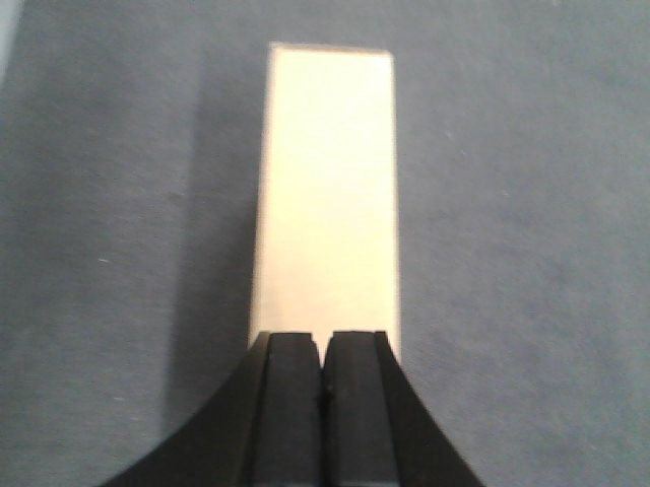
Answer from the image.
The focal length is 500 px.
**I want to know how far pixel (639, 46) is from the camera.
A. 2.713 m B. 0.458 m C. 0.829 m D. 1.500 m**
B

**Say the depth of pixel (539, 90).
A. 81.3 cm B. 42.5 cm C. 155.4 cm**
B

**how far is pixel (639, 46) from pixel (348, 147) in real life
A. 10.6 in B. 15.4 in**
B

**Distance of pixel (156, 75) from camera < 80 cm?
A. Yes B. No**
A

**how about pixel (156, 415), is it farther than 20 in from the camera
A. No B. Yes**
A

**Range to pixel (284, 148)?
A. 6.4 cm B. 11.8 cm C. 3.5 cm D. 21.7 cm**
D

